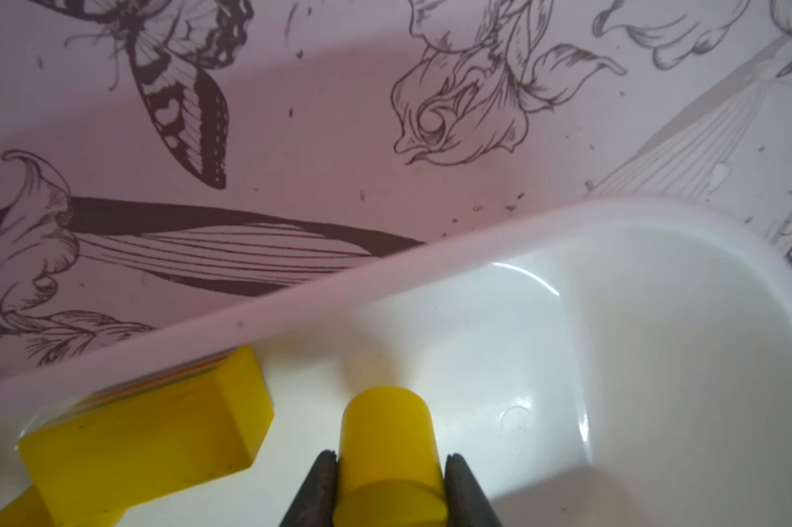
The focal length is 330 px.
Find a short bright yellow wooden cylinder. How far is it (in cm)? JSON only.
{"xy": [386, 435], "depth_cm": 9.0}
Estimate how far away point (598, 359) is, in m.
0.127
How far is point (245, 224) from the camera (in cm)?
11.3
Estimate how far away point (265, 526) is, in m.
0.132
